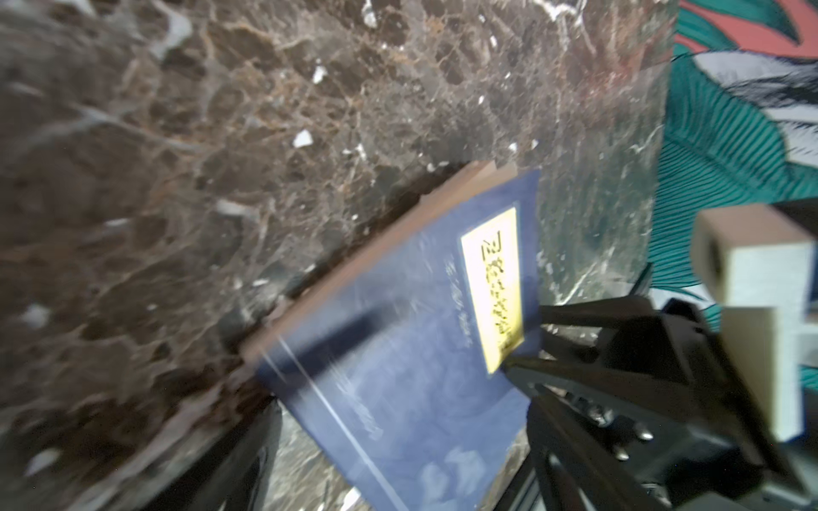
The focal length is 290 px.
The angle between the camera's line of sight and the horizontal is 46°.
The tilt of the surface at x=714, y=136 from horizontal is 90°.
